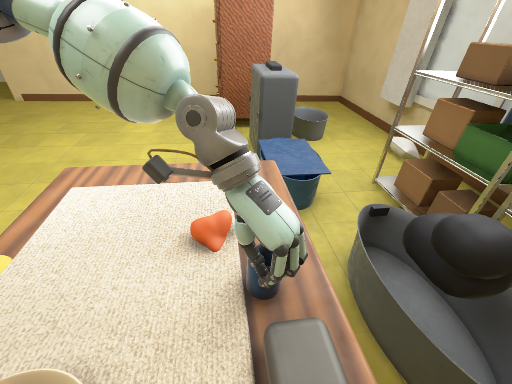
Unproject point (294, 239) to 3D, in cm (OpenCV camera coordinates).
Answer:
(4.5, 5.6, 28.9)

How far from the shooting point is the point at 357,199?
1.93 meters

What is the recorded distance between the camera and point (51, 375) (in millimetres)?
265

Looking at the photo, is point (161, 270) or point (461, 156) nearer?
point (161, 270)

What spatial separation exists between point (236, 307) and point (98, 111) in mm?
3932

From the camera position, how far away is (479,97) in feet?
6.73

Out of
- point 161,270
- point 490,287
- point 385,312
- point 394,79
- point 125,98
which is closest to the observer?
point 125,98

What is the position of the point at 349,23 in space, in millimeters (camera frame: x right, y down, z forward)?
(1422, -2562, 3731)

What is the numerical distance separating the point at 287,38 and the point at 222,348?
426.7cm

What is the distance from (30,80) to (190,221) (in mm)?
4625

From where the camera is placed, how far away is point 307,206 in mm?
1805

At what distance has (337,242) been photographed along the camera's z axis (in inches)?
60.52

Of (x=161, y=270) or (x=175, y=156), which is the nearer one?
(x=161, y=270)

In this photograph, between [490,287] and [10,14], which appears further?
[490,287]

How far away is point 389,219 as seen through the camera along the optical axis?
1.38 meters

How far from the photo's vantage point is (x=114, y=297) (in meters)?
0.38

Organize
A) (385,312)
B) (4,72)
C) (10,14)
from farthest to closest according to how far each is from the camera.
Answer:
(4,72)
(385,312)
(10,14)

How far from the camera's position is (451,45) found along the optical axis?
226.8 centimetres

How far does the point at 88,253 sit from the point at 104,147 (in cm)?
245.4

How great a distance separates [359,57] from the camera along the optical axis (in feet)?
12.22

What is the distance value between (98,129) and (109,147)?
1.923 feet

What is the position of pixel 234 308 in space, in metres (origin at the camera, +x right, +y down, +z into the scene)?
(-0.033, 0.178, 0.374)

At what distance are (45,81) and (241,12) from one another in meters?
3.14
